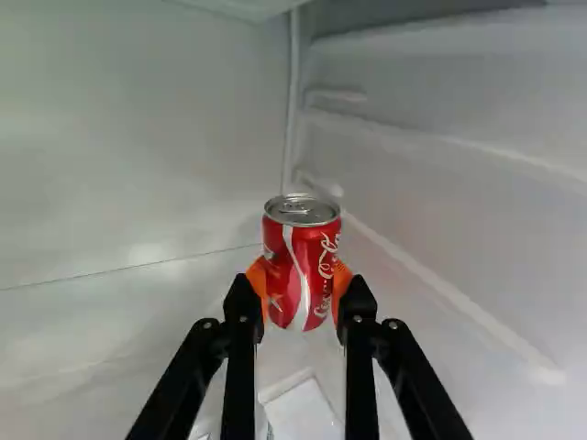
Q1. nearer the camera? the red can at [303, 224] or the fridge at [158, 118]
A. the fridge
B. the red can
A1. B

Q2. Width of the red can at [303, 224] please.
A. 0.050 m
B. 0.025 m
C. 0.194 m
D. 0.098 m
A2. A

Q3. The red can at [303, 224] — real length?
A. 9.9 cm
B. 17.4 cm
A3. A

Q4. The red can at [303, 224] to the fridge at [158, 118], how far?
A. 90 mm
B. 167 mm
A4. B

